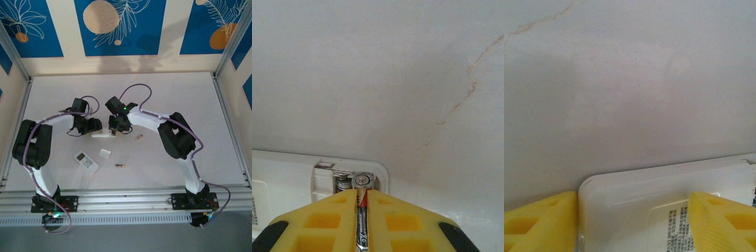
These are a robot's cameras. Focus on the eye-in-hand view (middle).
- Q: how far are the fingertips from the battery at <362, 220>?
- 1.1 centimetres
